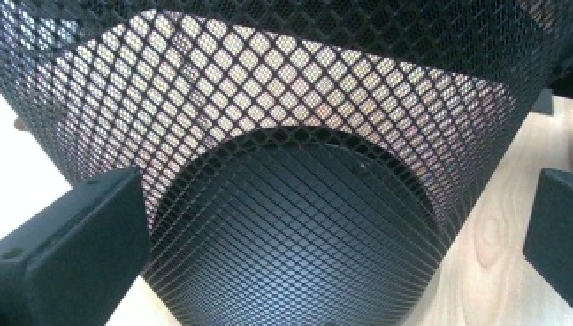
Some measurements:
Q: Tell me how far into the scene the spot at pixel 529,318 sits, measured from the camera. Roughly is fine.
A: Around 0.22 meters.
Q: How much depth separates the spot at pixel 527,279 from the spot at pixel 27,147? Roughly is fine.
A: Around 0.11 meters.
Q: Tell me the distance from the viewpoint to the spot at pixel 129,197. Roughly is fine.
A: Around 0.08 meters.
